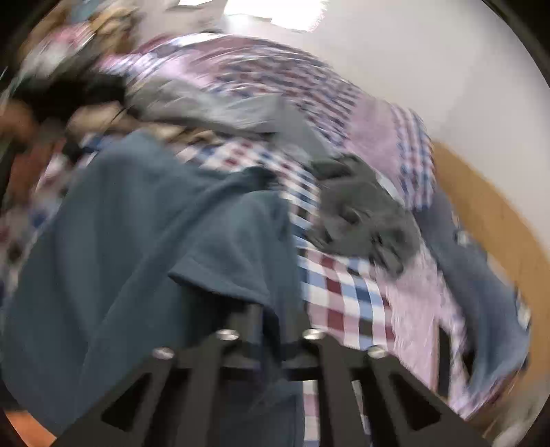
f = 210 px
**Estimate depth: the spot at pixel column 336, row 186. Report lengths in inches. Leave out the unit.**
14.9

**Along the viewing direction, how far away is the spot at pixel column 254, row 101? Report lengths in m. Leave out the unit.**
0.494

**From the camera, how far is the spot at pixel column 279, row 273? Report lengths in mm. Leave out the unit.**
190

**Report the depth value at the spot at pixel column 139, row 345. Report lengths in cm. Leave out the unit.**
10.4

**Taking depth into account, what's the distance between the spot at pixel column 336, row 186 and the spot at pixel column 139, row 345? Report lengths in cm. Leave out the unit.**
38.3

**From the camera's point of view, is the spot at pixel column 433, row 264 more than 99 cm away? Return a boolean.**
False

